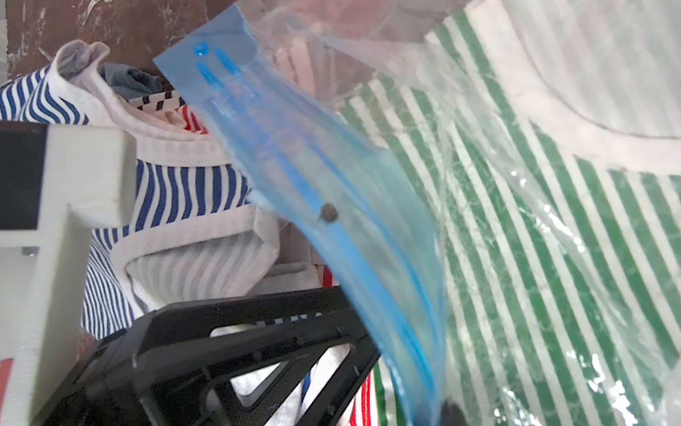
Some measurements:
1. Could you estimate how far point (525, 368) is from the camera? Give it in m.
~0.184 m
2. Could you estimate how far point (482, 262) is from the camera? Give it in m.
~0.190 m
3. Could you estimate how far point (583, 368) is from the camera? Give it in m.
~0.170 m
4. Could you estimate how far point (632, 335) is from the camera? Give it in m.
~0.158 m
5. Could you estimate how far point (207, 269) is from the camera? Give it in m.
~0.243 m
